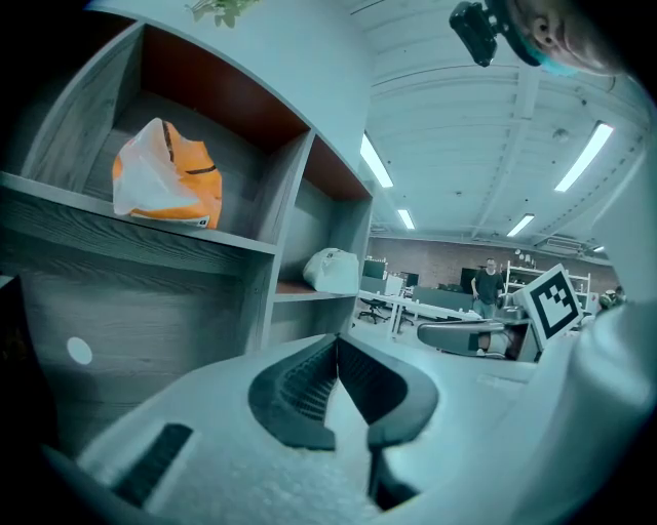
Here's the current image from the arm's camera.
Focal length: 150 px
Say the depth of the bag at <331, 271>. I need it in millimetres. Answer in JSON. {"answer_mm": 305}
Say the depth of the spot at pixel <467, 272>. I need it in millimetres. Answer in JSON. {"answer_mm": 3494}
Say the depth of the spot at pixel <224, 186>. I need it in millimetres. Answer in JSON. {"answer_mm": 233}
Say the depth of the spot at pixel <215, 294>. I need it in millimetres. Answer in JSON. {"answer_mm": 241}
